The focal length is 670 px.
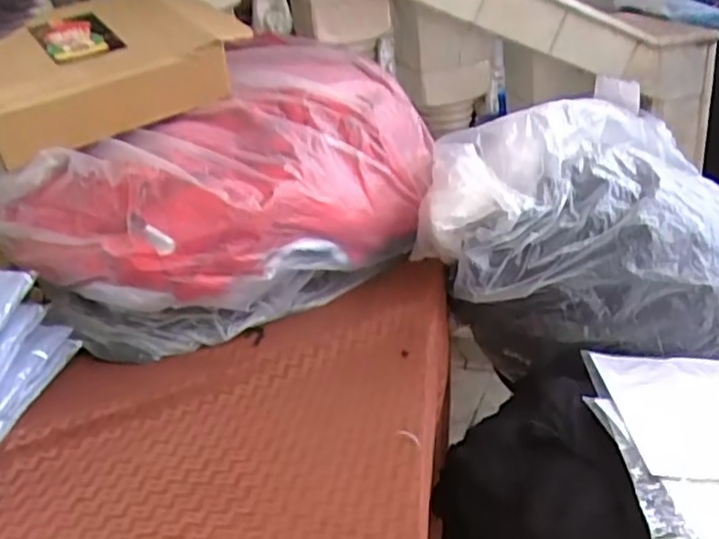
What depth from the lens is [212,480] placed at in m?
0.640

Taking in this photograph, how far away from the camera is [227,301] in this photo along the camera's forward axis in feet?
2.496

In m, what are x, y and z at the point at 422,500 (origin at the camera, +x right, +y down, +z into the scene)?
(0.055, 0.202, 0.580)

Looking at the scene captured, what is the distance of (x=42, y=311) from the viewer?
2.434 ft

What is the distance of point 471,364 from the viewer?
132.5 centimetres

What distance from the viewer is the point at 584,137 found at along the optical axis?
0.905m

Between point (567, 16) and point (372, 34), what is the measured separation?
33.7 cm

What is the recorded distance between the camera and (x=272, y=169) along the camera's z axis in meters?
0.754

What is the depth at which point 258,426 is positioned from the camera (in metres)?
0.697

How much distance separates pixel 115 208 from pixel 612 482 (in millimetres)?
551

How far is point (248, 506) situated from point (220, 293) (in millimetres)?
240

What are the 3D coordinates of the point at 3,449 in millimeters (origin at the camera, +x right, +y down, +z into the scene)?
(-357, 182, 691)

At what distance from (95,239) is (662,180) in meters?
0.659

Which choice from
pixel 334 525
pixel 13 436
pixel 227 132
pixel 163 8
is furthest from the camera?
pixel 163 8

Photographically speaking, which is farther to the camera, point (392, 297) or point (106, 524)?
point (392, 297)

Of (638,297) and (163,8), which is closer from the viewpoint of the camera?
(638,297)

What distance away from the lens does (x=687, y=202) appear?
0.788m

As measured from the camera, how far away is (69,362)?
2.563ft

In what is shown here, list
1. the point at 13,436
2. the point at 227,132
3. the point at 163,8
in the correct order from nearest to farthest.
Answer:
1. the point at 13,436
2. the point at 227,132
3. the point at 163,8

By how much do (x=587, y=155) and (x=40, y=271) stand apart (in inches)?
26.32

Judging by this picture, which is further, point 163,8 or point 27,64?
point 163,8

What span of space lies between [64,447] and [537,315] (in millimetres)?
537

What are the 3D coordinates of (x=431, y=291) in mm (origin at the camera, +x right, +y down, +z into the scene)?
(93, 29, 849)
